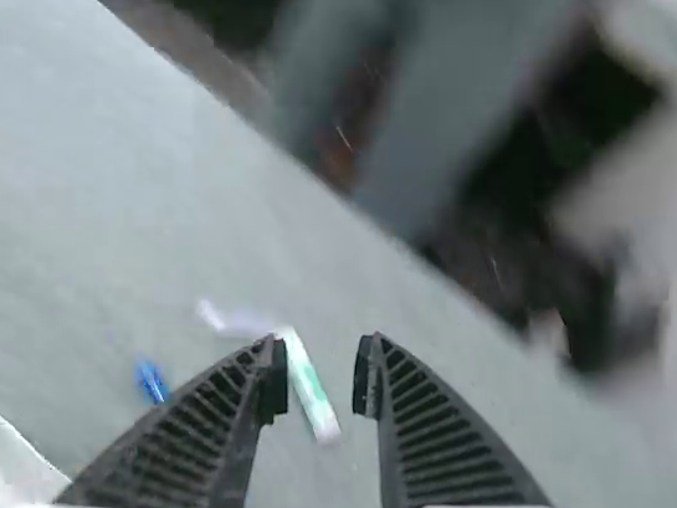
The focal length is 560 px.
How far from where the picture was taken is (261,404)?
12.1 cm

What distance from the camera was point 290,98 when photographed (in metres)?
0.915

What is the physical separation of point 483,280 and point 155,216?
48.96 inches

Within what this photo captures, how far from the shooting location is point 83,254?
0.441 metres

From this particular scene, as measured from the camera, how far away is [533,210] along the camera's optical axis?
67.08 inches

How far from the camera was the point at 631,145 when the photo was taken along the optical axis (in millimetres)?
1470

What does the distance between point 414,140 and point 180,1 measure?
1304 millimetres

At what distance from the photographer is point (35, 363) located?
0.381 meters

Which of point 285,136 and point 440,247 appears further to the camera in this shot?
point 440,247

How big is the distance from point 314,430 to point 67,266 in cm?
22.7

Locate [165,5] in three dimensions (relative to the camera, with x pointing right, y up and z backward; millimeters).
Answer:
(-540, 776, -1767)

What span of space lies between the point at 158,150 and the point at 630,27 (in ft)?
3.591

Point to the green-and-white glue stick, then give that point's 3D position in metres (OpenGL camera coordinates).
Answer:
[308,396], at (-0.023, -0.112, -0.441)

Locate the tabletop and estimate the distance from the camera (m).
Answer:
[85, 241], 0.447 m

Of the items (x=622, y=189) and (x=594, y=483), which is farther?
(x=622, y=189)

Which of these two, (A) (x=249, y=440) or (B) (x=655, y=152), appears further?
(B) (x=655, y=152)

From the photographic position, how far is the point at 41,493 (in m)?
0.338

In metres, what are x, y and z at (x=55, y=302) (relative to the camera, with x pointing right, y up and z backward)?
(-0.207, -0.036, -0.410)

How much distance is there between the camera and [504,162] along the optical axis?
5.367 feet
